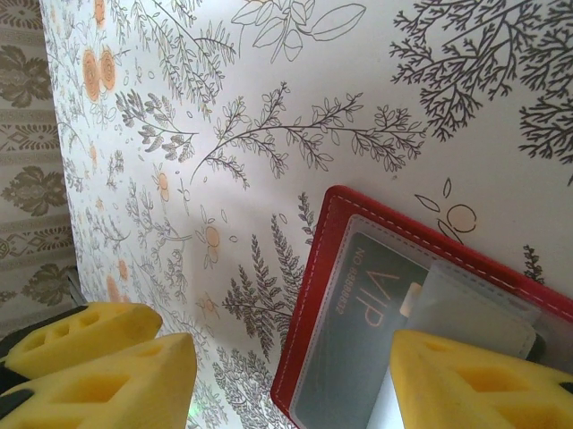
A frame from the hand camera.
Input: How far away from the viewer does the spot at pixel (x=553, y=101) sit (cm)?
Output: 7.1 cm.
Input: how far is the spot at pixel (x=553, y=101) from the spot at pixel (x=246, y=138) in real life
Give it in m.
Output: 0.105 m.
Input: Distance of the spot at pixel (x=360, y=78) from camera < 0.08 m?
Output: No.
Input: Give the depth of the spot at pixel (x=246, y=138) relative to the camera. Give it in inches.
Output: 5.8 in.
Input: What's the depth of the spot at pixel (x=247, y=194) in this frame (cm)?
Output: 15.3 cm.
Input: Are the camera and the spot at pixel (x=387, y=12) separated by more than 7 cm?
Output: Yes.
